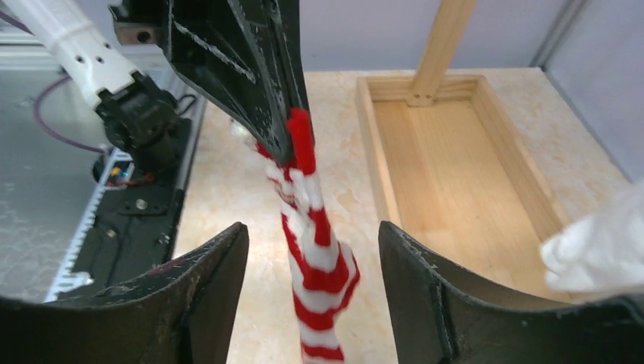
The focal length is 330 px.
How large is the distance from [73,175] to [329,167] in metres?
0.400

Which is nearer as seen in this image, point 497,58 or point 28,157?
point 28,157

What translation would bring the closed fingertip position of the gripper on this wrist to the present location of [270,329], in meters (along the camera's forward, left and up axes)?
(0.235, 0.057, -0.150)

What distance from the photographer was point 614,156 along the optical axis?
57.0 cm

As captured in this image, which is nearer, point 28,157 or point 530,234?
point 530,234

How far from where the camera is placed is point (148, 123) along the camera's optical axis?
1.369 ft

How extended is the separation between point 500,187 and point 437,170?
98 mm

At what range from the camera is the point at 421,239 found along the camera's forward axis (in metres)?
0.451

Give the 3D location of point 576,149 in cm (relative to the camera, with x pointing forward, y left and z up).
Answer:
(56.8, -44.4, 6.1)

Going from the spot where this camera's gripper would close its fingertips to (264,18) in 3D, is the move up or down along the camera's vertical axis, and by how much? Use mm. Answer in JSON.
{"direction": "up", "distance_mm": 84}

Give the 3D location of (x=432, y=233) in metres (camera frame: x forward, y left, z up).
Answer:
(0.458, -0.154, -0.068)

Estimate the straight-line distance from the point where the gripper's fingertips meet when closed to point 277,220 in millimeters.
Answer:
331

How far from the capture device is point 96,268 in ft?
1.366

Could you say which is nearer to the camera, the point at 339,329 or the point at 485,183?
the point at 339,329

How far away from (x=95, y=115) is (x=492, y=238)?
0.687 metres

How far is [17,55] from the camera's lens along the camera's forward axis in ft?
2.181

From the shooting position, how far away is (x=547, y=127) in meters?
0.600

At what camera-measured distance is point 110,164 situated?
0.520m

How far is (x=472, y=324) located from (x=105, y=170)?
23.17 inches

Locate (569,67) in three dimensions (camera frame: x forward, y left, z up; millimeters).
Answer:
(672, -513, 241)

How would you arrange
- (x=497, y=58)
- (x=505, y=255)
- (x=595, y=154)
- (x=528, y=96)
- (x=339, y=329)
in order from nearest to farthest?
1. (x=339, y=329)
2. (x=505, y=255)
3. (x=595, y=154)
4. (x=528, y=96)
5. (x=497, y=58)

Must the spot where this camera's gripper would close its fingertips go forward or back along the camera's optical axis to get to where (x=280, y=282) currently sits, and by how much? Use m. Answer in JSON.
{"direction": "forward", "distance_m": 0.269}

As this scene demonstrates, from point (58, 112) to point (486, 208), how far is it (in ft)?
2.447

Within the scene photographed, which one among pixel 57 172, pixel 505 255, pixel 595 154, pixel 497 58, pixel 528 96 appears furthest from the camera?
pixel 497 58

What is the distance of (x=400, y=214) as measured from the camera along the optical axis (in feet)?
1.564

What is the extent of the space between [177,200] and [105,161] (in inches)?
6.00

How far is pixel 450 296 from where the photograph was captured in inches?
2.85
